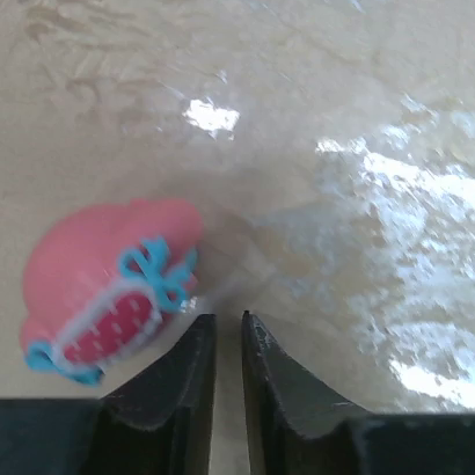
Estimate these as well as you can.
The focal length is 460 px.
Which way should I jog the tool to line it up with the pink toy, left or right?
Left.

